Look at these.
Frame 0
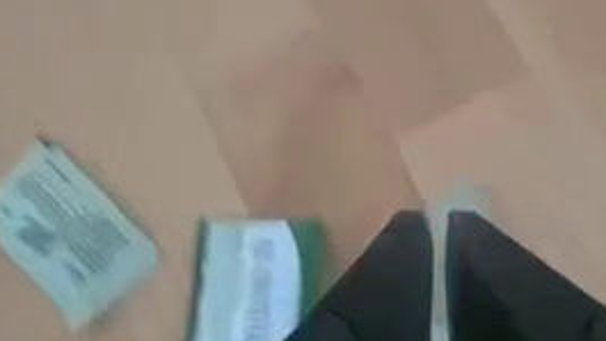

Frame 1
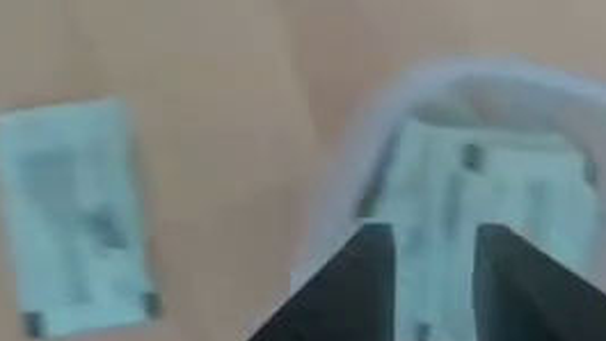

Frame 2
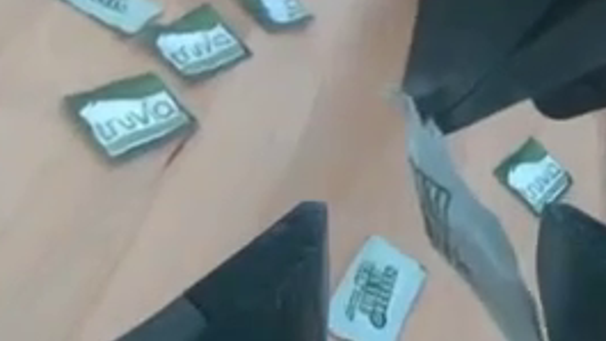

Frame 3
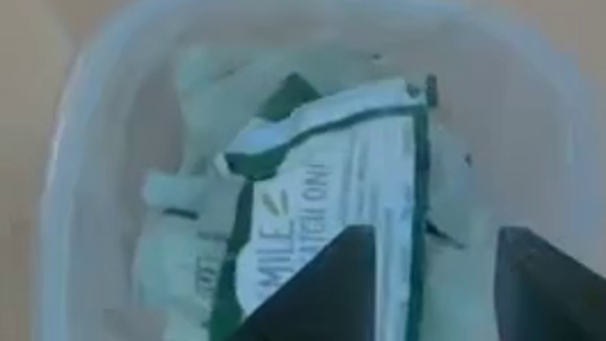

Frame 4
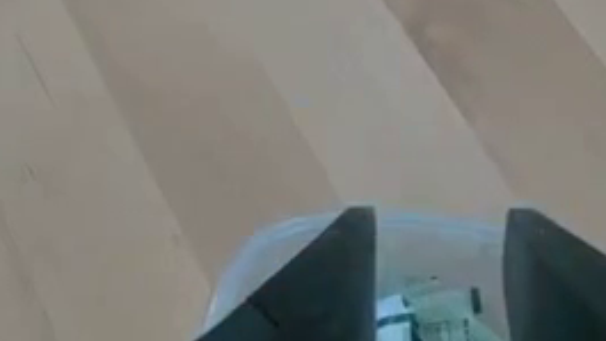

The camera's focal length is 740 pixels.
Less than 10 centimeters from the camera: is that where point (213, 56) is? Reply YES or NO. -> NO.
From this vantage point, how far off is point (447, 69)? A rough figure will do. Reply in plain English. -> Looks like 23 centimeters.
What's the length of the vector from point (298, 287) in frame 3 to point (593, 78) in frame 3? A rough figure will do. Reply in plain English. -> About 11 centimeters.
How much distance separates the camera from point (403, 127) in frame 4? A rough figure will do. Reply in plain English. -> It's roughly 22 centimeters from the lens.
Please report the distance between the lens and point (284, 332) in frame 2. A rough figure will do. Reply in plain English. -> About 8 centimeters from the camera.
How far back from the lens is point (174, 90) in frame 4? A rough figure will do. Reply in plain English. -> Point (174, 90) in frame 4 sits about 24 centimeters away.
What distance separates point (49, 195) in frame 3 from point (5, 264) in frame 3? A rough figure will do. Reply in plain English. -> Around 2 centimeters.
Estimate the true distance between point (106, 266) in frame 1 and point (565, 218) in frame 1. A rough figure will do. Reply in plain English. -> approx 12 centimeters
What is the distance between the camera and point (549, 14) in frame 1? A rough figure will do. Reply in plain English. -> Estimated at 18 centimeters.
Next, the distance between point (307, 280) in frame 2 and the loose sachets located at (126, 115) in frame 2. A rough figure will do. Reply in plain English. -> That's roughly 27 centimeters.
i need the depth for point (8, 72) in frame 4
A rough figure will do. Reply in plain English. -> 25 centimeters, roughly.
